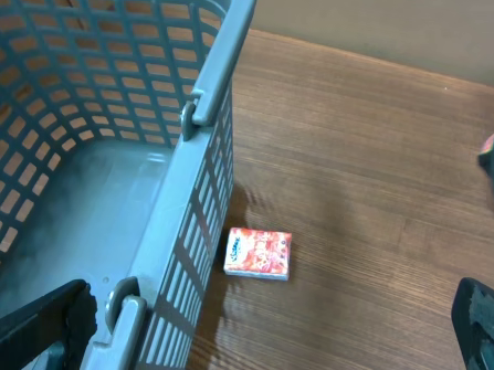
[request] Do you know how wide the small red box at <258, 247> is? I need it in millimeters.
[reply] About 71 mm
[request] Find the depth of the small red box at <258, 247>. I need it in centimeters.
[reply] About 41.1 cm
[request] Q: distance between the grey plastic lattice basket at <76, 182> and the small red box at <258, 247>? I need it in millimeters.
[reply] About 250 mm
